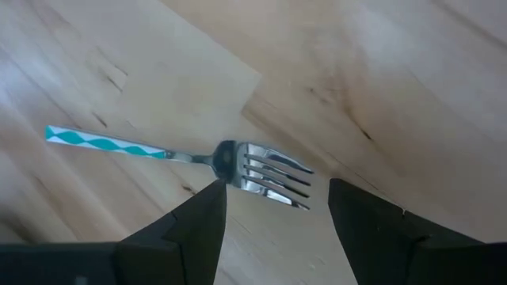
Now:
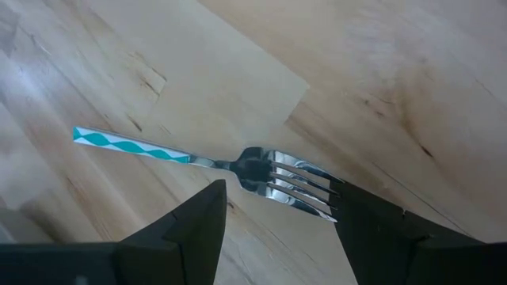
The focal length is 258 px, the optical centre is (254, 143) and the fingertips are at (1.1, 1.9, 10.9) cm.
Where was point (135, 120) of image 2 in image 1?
[100, 117]
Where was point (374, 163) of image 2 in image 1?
[322, 148]
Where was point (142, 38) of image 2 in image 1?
[100, 33]
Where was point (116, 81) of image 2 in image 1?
[78, 78]
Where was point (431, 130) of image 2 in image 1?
[369, 114]
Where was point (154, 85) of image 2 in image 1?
[115, 81]
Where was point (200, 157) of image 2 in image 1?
[178, 153]
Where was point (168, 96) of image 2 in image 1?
[130, 92]
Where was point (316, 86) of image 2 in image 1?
[267, 77]
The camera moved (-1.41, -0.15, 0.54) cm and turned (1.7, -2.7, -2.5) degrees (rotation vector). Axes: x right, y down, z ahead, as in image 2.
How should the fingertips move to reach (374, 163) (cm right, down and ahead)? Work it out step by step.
In image 1: (322, 148)
Lens distortion: small
Corrected for the turn = (322, 148) rotated by (-1.7, 2.7, 2.5) degrees = (335, 159)
Shift in x = 335 - 374 = -39 px
Pixels from centre = 335 - 254 = 81 px
Depth = (focal length · move right - pixels from centre · move ahead) / shift = (258 · (-1.41) - 81 · 0.54) / (-39) = (-363.78 - 43.74) / (-39) = -407.52 / (-39) = 10.4 cm
Right of the camera = (x - centre x) · depth / focal length = (374 - 254) · 10.4 / 258 = 4.8 cm
Down from the camera = (y - centre y) · depth / focal length = (163 - 143) · 10.4 / 258 = 0.8 cm
Offset = (right, down, depth) - fingertips = (4.8, 0.8, 10.4) - (1.1, 1.9, 10.9) = (3.7, -1.1, -0.5) cm
Between the fingers? maybe
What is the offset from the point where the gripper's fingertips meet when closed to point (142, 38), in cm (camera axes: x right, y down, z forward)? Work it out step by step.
In image 1: (100, 33)
Lens distortion: small
Corrected for the turn = (100, 33) rotated by (-1.7, 2.7, 2.5) degrees = (122, 39)
Shift in x = 122 - 142 = -20 px
Pixels from centre = 122 - 254 = -132 px
Depth = (focal length · move right - pixels from centre · move ahead) / shift = (258 · (-1.41) - (-132) · 0.54) / (-20) = (-363.78 - (-71.28)) / (-20) = -292.5 / (-20) = 14.6 cm
Right of the camera ≈ -6.5 cm
Down from the camera ≈ -6.1 cm
Offset = (right, down, depth) - fingertips = (-6.5, -6.1, 14.6) - (1.1, 1.9, 10.9) = (-7.6, -8.0, 3.7) cm
Between the fingers? no
